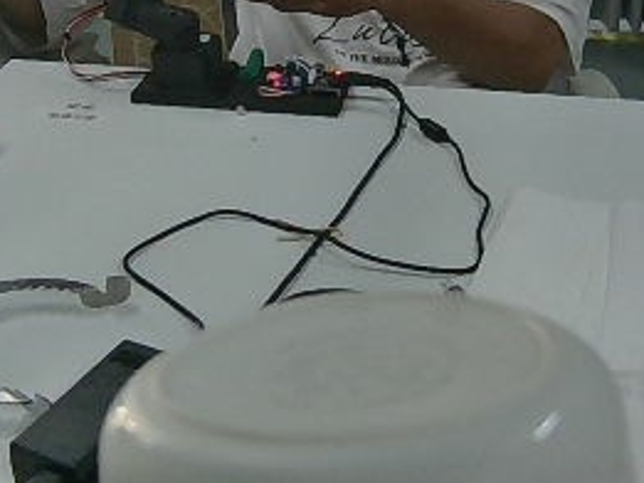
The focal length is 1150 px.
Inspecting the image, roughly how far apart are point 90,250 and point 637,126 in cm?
49.6

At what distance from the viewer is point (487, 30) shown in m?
1.292

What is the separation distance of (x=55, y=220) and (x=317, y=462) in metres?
0.789

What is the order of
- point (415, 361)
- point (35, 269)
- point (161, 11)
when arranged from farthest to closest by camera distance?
1. point (161, 11)
2. point (35, 269)
3. point (415, 361)

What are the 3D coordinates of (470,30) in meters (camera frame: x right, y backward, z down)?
(0.167, -1.287, -0.238)

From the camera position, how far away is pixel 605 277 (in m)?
0.795

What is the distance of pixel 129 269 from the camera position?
80.1cm

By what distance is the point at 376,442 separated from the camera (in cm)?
11.2

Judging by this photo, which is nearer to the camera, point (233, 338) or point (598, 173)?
point (233, 338)

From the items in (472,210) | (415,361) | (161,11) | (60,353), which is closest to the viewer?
(415,361)

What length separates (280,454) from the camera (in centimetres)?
11.0

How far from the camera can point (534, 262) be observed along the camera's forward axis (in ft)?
2.663

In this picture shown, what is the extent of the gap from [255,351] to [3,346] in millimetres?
629

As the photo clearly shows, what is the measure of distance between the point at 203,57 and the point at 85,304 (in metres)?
0.363

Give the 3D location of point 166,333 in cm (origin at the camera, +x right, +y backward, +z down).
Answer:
(-10.0, -74.4, 5.9)

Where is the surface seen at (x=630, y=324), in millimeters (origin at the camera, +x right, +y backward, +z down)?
(197, -745, 52)

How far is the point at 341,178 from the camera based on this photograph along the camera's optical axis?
0.931 metres

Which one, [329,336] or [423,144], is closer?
[329,336]

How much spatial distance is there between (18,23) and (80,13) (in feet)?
0.266

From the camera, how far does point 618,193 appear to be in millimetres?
905

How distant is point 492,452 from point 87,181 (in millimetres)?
846

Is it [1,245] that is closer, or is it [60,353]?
[60,353]

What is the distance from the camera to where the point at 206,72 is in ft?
3.479
